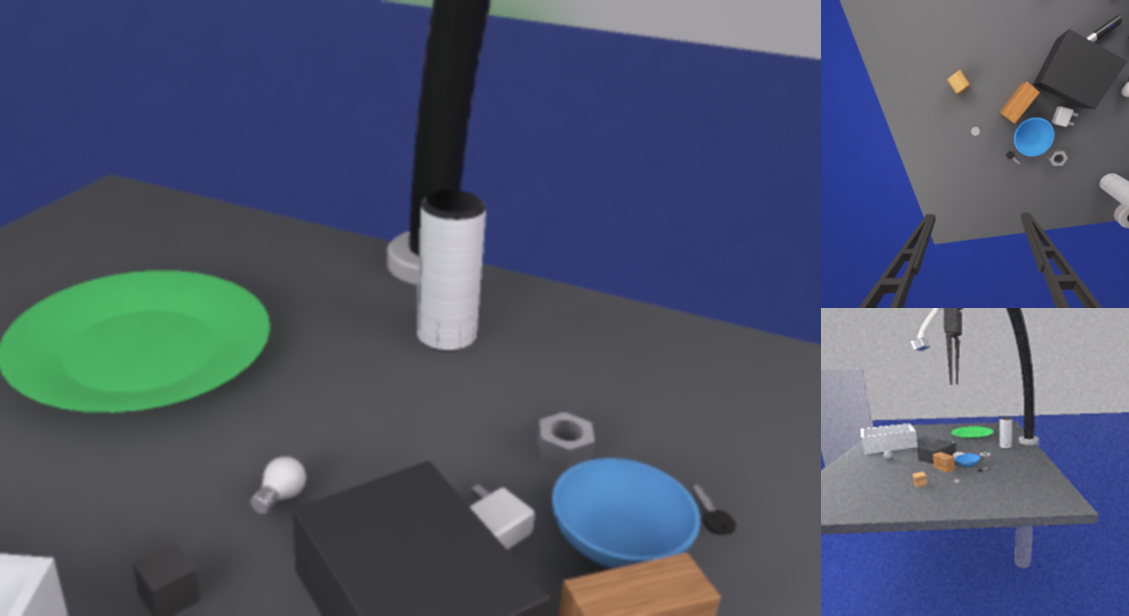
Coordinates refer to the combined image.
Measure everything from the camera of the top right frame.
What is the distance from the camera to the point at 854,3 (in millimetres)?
324

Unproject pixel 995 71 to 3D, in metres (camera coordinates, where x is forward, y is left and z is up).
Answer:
(0.351, -0.048, 0.185)

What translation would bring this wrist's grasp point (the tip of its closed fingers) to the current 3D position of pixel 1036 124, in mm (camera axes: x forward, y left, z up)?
(262, -149, 119)

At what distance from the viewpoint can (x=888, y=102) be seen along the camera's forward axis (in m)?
0.39

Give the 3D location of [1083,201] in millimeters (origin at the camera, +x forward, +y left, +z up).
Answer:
(454, -322, -142)

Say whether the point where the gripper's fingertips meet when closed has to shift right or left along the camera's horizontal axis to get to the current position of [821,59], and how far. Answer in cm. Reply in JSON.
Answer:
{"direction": "left", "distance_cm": 98.3}

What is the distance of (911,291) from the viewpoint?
178.9 centimetres

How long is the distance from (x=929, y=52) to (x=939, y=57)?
0.02 metres

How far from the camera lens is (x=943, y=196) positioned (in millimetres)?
472

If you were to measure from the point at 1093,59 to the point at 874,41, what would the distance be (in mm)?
448

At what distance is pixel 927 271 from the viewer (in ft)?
5.45

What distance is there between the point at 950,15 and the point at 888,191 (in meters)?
1.37

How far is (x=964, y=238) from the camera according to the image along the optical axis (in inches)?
20.62

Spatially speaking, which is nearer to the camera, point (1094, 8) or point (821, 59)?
point (1094, 8)

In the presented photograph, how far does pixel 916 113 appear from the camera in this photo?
15.43 inches

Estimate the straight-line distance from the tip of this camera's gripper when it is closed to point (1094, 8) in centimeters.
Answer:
45.0

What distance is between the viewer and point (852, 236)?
1.54 m

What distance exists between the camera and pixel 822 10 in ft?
3.07

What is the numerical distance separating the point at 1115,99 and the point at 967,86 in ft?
1.14

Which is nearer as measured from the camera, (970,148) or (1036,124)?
(1036,124)

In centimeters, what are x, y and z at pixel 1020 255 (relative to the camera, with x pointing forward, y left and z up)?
(152.4, -45.1, -100.2)

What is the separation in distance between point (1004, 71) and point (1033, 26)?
99 millimetres

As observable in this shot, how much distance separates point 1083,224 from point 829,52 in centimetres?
161.2
